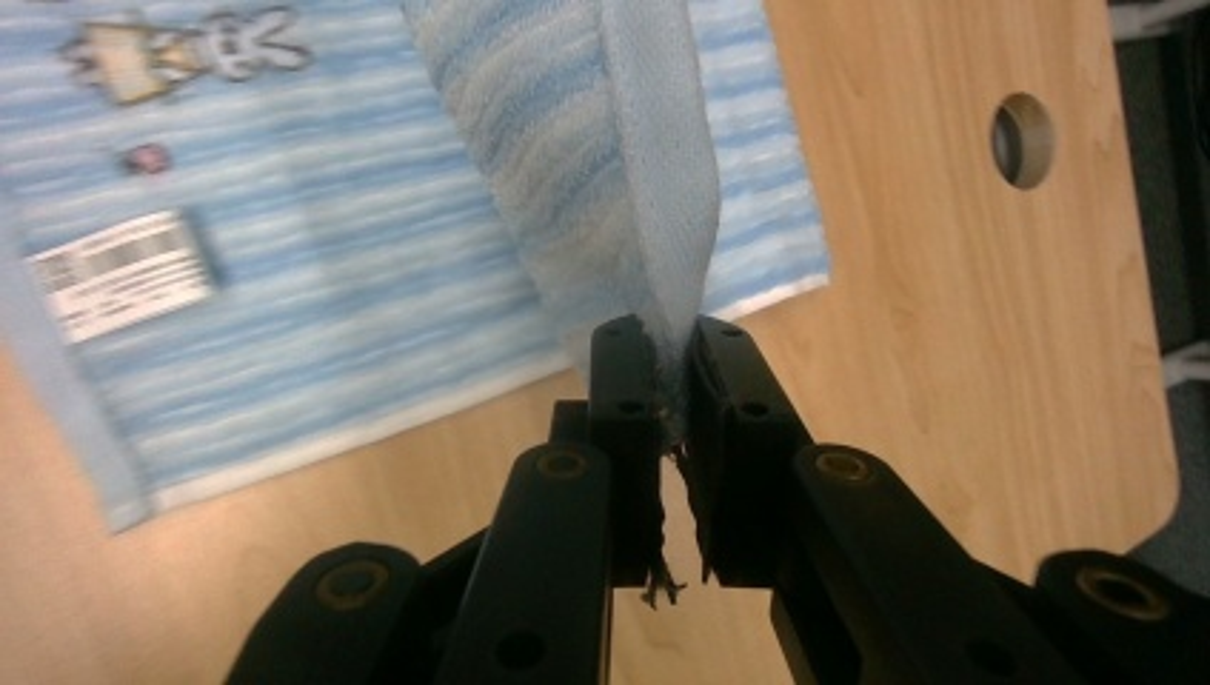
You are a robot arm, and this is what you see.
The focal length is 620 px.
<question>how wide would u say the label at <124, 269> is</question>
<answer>2.8 cm.</answer>
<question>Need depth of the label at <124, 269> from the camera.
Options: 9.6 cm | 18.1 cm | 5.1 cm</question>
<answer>18.1 cm</answer>
